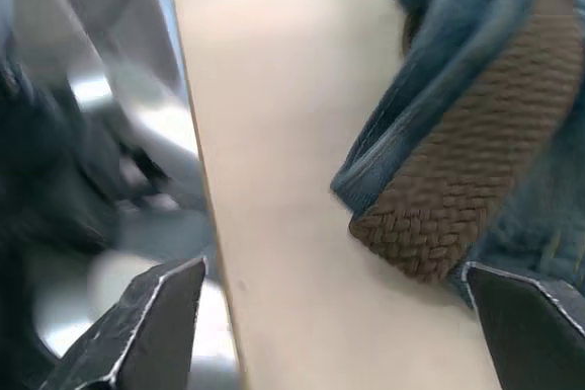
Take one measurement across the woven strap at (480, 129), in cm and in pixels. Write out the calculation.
Real size ≈ 3.3 cm
Edge pixels: (452, 107), (526, 166)
Size in the image = √((526 - 452)² + (166 - 107)²) = 95 px
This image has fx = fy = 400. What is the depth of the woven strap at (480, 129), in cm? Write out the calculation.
Distance = focal length × real size / size in the image = 400 × 3.3 / 95 = 13.9 cm
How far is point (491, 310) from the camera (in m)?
0.091
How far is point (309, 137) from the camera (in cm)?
17.8
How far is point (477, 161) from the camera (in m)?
0.137
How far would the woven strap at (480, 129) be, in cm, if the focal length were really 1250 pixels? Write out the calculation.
Distance = focal length × real size / size in the image = 1250 × 3.3 / 95 = 43.4 cm
